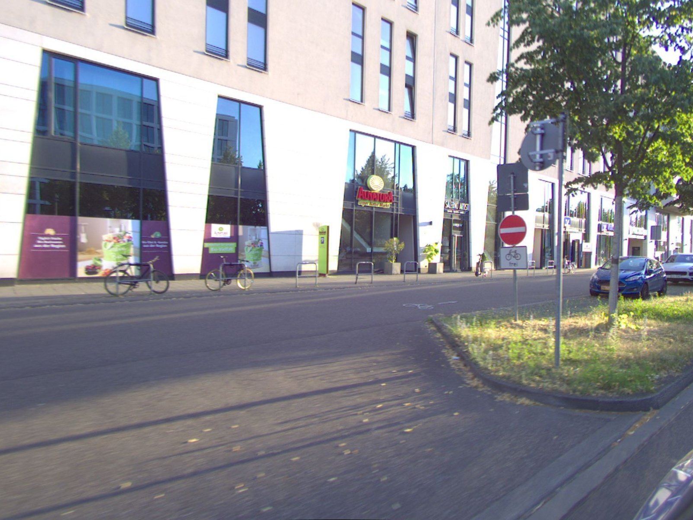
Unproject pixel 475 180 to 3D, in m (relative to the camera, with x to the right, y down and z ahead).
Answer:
(8.28, -4.95, 27.70)

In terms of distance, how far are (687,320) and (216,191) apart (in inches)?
576

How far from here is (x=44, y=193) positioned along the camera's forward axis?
42.4ft

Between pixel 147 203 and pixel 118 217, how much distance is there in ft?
3.36

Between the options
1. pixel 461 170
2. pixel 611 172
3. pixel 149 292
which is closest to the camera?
pixel 611 172

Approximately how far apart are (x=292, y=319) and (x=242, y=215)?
9.30 m

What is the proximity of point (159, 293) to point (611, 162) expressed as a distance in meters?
11.0

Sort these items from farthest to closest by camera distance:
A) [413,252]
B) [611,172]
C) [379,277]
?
[413,252]
[379,277]
[611,172]

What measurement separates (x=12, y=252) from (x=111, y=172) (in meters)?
3.68

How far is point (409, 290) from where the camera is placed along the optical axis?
15.1m

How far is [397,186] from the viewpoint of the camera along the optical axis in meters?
23.2

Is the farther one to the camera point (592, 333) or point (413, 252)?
point (413, 252)

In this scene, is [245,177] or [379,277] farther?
[379,277]

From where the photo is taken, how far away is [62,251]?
13273 millimetres

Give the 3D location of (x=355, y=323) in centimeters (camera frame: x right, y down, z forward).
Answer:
(19, 124, 881)

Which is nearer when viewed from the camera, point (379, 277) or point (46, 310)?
point (46, 310)

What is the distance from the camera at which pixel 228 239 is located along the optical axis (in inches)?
665

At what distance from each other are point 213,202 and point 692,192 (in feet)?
53.3

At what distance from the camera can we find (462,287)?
16.7 m

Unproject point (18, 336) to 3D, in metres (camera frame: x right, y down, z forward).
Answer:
(-5.15, 1.16, 6.70)

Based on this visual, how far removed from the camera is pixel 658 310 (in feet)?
31.4

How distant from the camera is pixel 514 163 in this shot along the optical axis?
30.8 metres

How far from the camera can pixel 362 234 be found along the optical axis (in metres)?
25.1
